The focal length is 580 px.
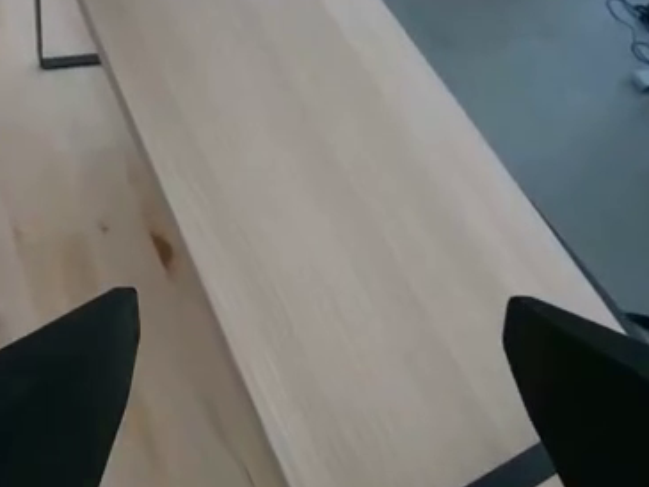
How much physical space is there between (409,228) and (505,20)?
7.339 feet

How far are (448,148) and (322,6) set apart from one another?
124 millimetres

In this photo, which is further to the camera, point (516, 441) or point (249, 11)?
point (249, 11)

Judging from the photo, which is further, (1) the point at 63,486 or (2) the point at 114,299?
(2) the point at 114,299

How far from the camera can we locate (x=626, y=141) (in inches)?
82.93

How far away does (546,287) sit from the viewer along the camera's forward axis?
12.07 inches

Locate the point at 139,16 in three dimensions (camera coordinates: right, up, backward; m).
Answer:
(-0.101, 0.124, -0.300)

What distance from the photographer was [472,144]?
1.128ft

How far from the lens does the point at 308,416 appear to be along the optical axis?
0.223 meters

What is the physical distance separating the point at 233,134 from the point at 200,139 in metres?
0.018

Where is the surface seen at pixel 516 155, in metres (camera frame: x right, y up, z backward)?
(0.590, 0.275, -1.836)

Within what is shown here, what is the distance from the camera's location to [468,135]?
34.8 cm

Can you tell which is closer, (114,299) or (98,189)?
(114,299)

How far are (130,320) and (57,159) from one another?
35.3cm

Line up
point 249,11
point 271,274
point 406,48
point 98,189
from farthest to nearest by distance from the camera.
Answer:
1. point 98,189
2. point 406,48
3. point 249,11
4. point 271,274

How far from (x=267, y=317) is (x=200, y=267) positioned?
35 mm

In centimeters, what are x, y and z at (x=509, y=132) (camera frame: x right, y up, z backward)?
(58.7, 35.8, -189.1)

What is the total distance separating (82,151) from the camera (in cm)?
41.4

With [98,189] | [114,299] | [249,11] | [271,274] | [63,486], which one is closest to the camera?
[63,486]

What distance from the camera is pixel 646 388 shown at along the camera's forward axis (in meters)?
0.077

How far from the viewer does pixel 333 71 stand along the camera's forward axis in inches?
13.18

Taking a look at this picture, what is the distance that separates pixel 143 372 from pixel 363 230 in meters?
0.172

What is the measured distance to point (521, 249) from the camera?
31.4 cm
